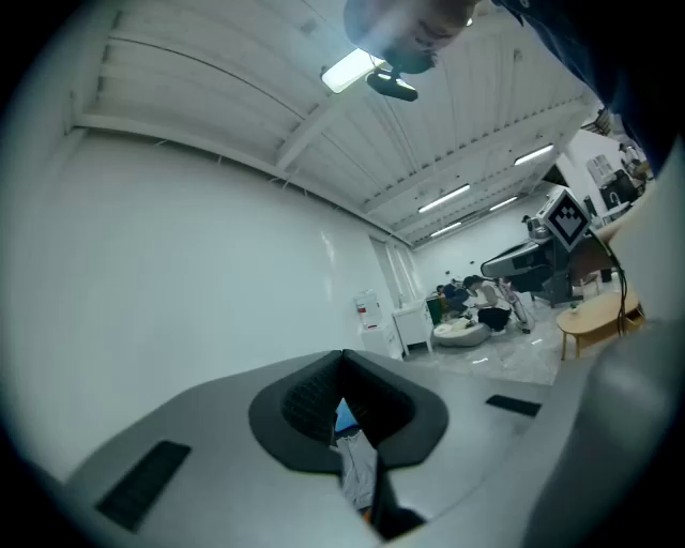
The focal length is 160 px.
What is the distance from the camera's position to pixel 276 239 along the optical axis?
151.1 centimetres

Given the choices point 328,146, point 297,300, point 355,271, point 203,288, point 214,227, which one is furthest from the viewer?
point 355,271

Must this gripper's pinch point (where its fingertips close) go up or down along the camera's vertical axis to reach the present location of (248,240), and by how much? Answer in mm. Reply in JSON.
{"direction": "up", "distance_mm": 312}

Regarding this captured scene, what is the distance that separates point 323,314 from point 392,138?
2466 millimetres

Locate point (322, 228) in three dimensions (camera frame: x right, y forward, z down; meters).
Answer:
(-0.288, 2.207, -0.588)

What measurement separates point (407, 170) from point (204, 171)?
2.974 metres

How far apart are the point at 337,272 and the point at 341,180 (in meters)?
1.525

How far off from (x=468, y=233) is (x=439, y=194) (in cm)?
203.9

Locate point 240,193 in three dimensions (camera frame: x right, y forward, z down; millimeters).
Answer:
(-993, 1321, -748)

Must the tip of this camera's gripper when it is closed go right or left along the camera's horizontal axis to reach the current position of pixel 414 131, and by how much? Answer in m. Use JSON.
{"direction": "right", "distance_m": 0.995}

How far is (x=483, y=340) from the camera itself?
193.5 centimetres

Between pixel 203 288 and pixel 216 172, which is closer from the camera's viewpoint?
pixel 203 288

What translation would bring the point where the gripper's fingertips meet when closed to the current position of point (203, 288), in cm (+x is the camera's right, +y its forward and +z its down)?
(-90.9, 74.4, 6.3)

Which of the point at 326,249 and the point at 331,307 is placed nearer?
the point at 331,307

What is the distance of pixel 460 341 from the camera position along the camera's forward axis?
2.097 meters

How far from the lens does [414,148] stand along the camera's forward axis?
205.9cm

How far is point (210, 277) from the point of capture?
0.907m

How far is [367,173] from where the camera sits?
2420mm

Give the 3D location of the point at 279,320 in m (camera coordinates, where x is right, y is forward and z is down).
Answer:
(-0.509, 1.220, 0.402)

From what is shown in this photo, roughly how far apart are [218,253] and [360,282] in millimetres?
1851

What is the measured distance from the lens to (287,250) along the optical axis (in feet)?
5.126

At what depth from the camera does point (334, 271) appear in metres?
2.048

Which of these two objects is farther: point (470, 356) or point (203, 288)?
point (470, 356)

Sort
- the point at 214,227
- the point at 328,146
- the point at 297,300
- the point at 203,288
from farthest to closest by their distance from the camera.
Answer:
the point at 328,146
the point at 297,300
the point at 214,227
the point at 203,288

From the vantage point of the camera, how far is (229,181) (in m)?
1.252

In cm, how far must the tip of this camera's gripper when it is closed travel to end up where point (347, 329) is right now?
180.5

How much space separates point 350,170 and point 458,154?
204.8 cm
